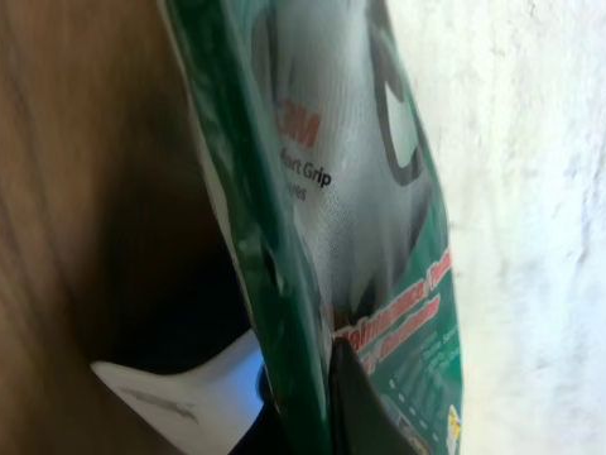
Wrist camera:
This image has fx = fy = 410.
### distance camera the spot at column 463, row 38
173 mm

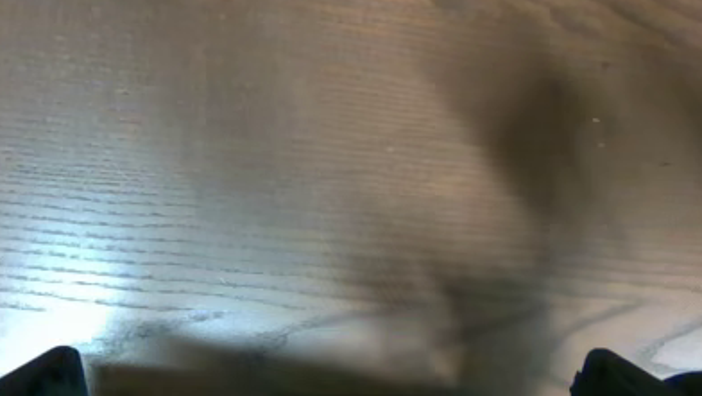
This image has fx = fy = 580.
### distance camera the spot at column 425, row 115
341 mm

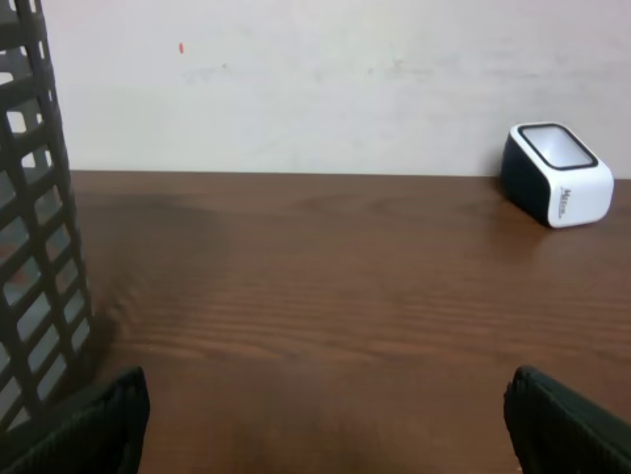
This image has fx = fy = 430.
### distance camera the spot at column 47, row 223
231 mm

